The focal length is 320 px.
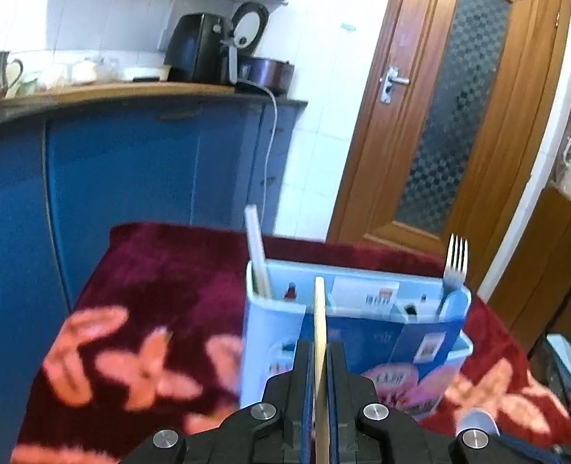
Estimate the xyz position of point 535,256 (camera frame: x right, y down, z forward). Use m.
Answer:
(0.989, 0.070, 0.970)

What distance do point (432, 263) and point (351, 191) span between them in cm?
100.8

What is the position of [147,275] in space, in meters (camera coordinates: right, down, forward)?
(-0.172, 0.049, 0.363)

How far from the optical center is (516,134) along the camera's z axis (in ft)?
3.685

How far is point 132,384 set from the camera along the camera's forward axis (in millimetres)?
237

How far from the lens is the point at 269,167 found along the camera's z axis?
1402mm

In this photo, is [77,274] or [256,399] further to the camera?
[77,274]

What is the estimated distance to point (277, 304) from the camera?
0.600ft

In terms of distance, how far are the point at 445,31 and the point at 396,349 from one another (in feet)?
4.840

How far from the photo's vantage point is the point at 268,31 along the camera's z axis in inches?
54.65

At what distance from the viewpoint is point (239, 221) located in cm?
129.1

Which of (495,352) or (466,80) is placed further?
(466,80)

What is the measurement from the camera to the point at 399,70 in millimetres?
1231

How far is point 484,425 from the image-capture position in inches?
7.96

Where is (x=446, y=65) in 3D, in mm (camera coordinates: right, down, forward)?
(684, -771, 1149)

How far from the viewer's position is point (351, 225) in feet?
5.144

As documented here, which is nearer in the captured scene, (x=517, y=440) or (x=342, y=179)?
(x=517, y=440)

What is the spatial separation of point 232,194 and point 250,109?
317 millimetres

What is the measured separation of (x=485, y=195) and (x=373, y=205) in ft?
1.828

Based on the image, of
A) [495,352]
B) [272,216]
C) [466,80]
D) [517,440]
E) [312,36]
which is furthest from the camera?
[272,216]

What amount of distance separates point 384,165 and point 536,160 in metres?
0.765

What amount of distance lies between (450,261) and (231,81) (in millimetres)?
1016

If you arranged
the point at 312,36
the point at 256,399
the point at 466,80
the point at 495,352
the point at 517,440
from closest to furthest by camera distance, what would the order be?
the point at 517,440
the point at 256,399
the point at 495,352
the point at 466,80
the point at 312,36
